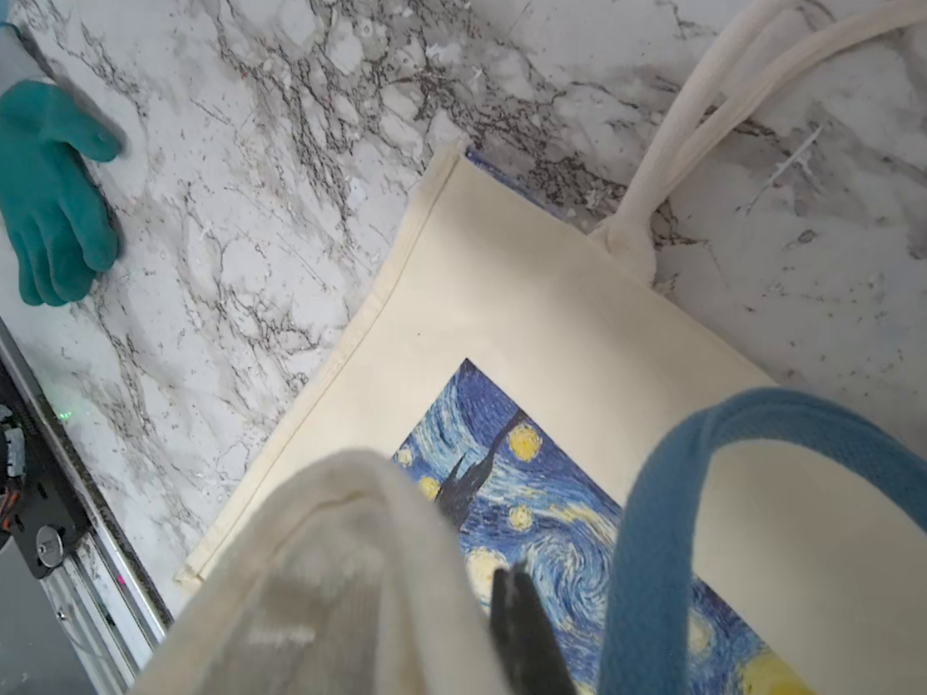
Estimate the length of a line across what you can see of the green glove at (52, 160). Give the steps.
True size ≈ 16.3 cm
Edges: (29, 80), (90, 288)
Size in the image = √((90 − 29)² + (288 − 80)²) = 217 px
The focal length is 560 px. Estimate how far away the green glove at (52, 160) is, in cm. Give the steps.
Depth = focal length × true size ÷ size in the image = 560 × 16.3 ÷ 217 = 42.1 cm
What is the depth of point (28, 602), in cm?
45.7
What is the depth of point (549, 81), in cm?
29.1
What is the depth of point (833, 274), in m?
0.246
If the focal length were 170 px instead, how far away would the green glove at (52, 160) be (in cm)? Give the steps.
Depth = focal length × true size ÷ size in the image = 170 × 16.3 ÷ 217 = 12.8 cm
